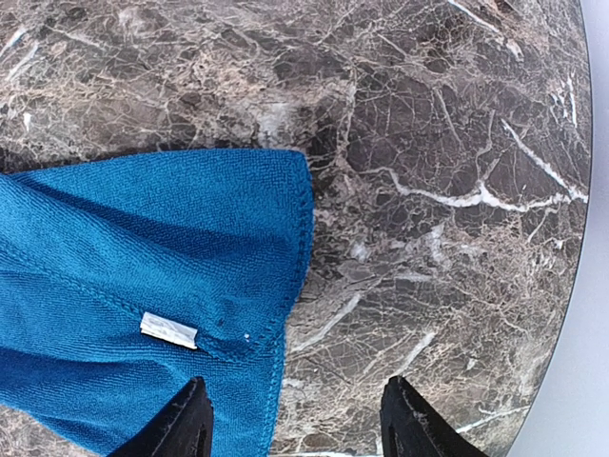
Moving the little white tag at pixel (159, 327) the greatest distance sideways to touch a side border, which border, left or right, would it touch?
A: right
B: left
A
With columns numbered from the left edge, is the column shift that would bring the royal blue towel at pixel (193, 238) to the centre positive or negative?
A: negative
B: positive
B
